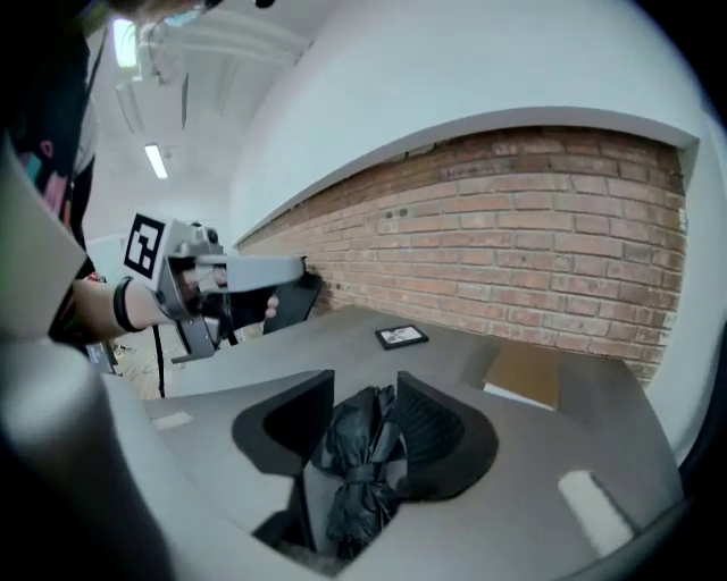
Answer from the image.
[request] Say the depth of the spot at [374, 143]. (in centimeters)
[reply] The camera is 49.3 cm from the spot at [374, 143].
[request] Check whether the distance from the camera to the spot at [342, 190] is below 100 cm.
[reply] yes
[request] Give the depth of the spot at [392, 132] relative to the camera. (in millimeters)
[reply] Roughly 437 mm.
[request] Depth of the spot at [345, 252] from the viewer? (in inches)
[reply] 36.2 in.
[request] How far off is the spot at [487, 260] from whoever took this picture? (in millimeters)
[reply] 472 mm or so.
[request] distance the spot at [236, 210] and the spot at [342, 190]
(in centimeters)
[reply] I'd say 244.9 cm.
